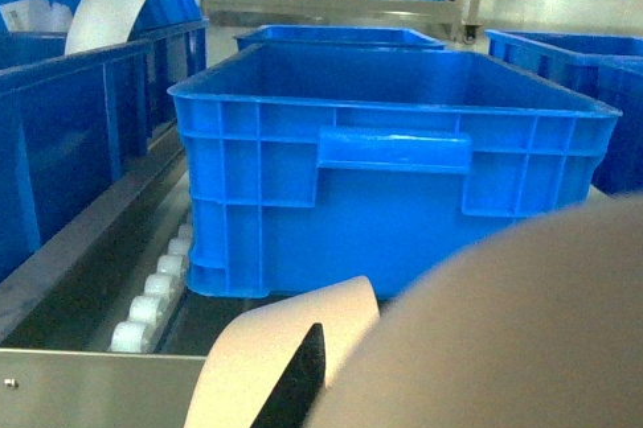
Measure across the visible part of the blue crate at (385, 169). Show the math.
Real size ≈ 28.6 cm
Edge pixels: (190, 171), (594, 167)
Size in the image = √((594 − 190)² + (171 − 167)²) = 404 px
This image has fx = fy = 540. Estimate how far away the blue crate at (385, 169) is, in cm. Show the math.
Distance from the camera = focal length × real size / size in the image = 540 × 28.6 / 404 = 38.2 cm
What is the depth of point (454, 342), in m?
0.060
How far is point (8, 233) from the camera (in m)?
0.418
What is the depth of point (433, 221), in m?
0.391
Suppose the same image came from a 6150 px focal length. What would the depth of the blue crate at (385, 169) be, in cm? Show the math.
Distance from the camera = focal length × real size / size in the image = 6150 × 28.6 / 404 = 435.4 cm
